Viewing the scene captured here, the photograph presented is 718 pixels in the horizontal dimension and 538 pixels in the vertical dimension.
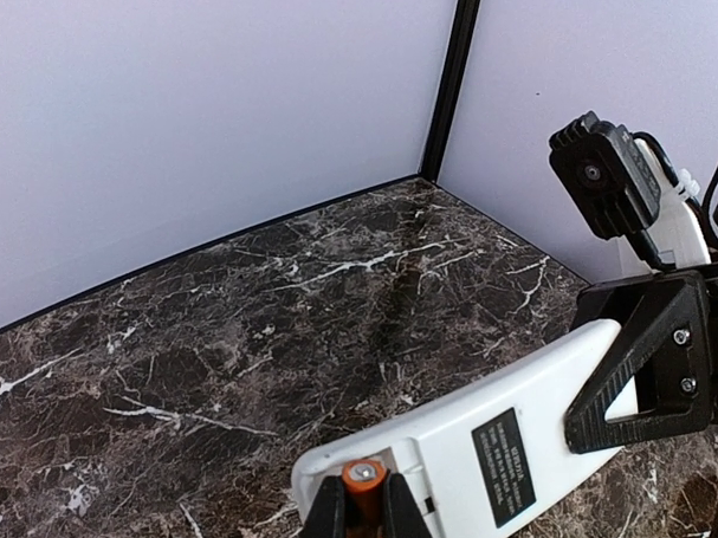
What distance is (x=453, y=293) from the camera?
0.519m

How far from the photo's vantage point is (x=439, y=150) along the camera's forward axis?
2.654 feet

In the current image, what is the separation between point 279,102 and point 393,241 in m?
0.257

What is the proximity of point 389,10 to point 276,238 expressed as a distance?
398 mm

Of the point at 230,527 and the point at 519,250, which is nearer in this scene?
the point at 230,527

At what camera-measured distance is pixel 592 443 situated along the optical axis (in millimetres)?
113

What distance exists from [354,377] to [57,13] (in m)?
0.481

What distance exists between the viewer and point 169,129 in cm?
43.3

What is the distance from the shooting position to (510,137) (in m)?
0.691

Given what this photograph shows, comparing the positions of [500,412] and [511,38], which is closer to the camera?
[500,412]

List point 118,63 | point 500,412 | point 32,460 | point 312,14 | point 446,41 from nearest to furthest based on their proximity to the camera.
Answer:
1. point 500,412
2. point 32,460
3. point 118,63
4. point 312,14
5. point 446,41

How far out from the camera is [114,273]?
47.5 cm

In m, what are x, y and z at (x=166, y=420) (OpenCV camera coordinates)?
(-0.176, 0.138, 0.325)

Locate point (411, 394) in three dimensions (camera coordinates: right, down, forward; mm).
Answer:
(52, 125, 391)

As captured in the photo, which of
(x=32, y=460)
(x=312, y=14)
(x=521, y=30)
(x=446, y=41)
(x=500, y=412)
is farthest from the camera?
(x=446, y=41)

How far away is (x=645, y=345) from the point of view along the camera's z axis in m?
0.119

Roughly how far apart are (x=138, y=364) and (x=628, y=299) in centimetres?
41.4

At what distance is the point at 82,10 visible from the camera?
0.281m

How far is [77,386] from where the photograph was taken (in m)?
0.328

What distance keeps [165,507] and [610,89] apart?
0.774 m

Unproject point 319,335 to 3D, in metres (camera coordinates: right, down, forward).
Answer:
(-0.042, 0.072, 0.435)

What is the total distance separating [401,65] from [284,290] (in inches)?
17.08

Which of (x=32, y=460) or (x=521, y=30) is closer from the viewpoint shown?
(x=32, y=460)
